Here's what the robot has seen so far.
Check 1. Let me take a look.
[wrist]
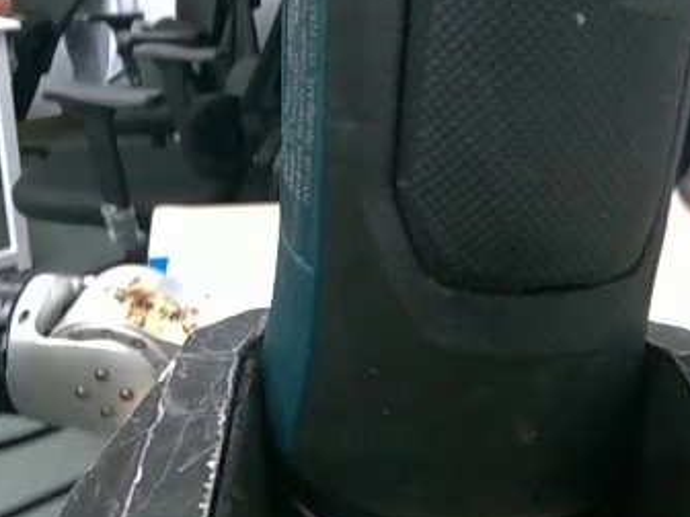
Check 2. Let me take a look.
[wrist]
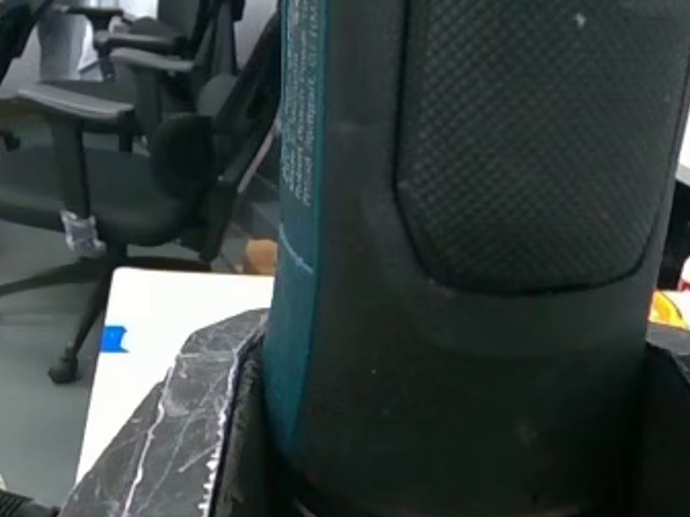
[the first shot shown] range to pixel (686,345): 77 mm
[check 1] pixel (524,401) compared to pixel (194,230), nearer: pixel (524,401)
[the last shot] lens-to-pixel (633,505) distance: 80 mm
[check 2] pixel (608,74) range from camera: 60 mm
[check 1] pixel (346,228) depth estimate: 65 mm
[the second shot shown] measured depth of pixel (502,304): 64 mm
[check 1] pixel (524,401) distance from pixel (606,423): 11 mm
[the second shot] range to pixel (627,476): 80 mm
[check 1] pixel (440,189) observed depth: 62 mm
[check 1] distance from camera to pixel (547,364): 68 mm
